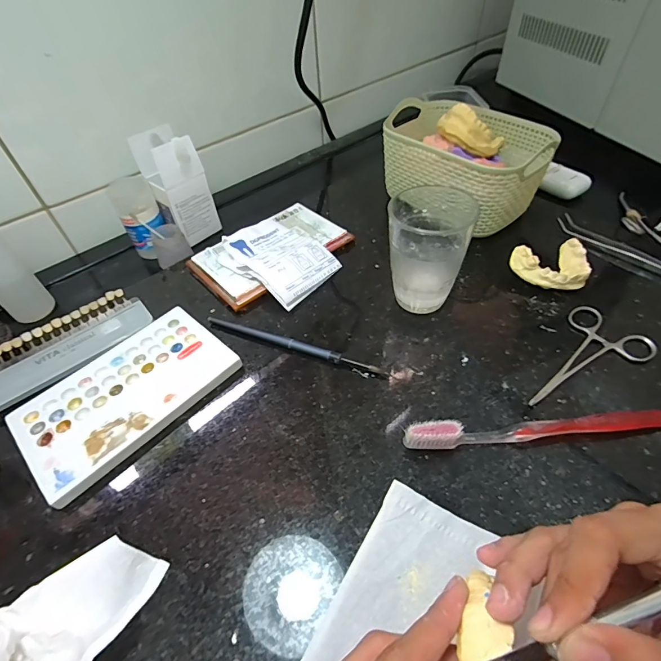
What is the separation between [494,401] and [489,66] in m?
0.750

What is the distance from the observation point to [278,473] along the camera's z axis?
26.4 centimetres

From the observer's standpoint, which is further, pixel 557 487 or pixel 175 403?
pixel 175 403

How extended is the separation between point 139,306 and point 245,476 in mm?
208

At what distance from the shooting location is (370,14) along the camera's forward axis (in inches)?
23.43

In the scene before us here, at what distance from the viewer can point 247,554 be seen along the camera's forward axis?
23.2 centimetres

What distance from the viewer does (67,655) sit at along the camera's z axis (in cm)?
18.4

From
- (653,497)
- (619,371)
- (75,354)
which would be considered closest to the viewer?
(653,497)

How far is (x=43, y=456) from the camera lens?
0.270 meters

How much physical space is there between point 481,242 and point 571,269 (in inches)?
3.55

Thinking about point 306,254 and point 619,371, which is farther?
point 306,254

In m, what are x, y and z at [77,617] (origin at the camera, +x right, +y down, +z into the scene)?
(-0.126, 0.143, 0.194)

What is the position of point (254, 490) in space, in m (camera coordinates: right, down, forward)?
(-0.050, 0.106, 0.257)

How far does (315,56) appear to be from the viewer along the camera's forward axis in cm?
54.9

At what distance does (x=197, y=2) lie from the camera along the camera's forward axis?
46.9 cm

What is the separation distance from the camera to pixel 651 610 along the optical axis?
0.144 m

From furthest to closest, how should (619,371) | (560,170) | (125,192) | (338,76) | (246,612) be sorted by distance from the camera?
(338,76) > (560,170) > (125,192) > (619,371) > (246,612)

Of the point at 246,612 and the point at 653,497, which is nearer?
the point at 246,612

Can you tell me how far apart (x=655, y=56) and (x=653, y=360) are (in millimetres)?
400

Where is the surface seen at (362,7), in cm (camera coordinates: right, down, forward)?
(4.8, -47.9, 57.7)

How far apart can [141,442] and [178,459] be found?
0.030 m

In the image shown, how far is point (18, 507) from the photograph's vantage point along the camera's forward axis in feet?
0.850

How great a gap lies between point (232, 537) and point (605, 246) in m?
0.426
